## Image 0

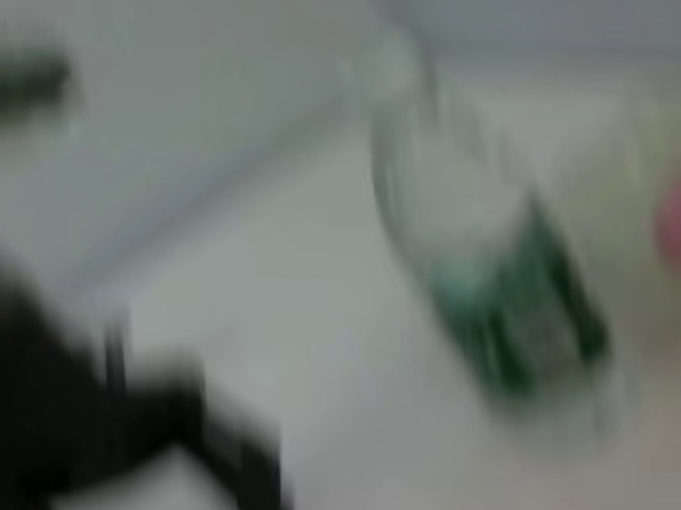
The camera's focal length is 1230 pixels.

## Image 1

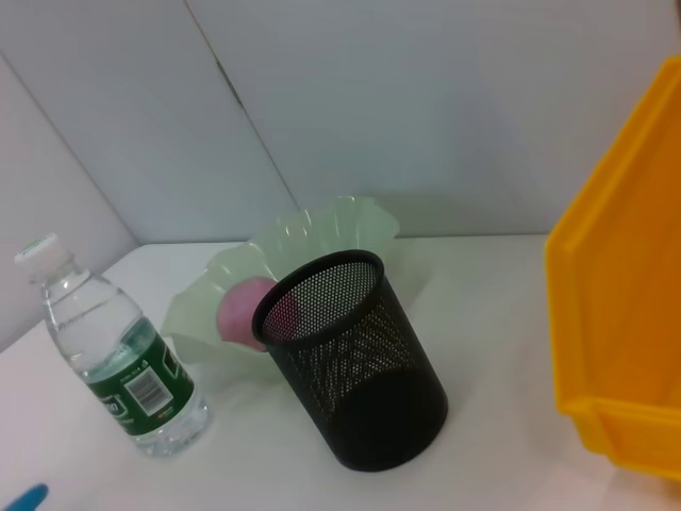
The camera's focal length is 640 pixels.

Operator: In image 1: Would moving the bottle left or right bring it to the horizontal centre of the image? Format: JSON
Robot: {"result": "right"}
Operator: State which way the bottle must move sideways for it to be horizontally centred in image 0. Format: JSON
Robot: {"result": "left"}
